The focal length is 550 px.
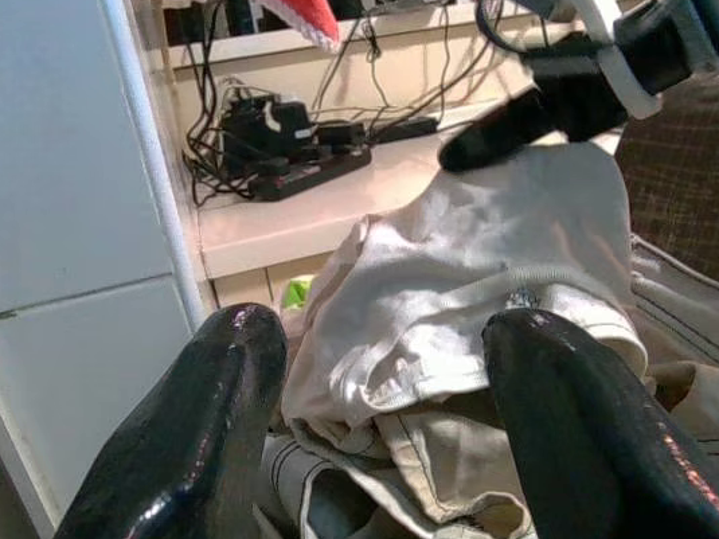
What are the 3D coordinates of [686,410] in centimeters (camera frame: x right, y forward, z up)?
(15.9, 26.8, -6.9)

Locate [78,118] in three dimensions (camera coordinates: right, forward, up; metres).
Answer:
(-0.156, 0.297, 0.084)

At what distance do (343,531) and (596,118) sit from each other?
271 millimetres

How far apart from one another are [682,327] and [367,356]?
175 millimetres

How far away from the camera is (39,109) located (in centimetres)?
28.8

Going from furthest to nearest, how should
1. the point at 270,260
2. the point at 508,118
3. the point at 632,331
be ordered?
the point at 270,260 → the point at 508,118 → the point at 632,331

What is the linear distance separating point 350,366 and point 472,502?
0.297 feet

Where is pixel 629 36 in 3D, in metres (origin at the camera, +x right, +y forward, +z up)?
(0.140, 0.289, 0.121)

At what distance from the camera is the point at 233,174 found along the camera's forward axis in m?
0.86

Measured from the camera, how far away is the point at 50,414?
1.115ft

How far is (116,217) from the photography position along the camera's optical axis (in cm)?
31.9

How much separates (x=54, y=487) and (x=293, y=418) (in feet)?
0.60

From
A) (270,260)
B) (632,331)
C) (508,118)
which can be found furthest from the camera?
(270,260)

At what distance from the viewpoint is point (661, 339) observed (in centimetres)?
30.6

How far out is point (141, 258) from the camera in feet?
1.09

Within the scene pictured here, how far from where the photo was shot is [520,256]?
0.29 metres

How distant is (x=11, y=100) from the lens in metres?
0.28

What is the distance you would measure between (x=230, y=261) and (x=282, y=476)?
1.202ft

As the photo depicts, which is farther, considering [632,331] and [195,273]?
[195,273]

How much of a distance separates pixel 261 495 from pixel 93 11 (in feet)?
0.93

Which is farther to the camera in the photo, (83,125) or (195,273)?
(195,273)

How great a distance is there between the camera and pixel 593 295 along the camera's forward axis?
0.28 m
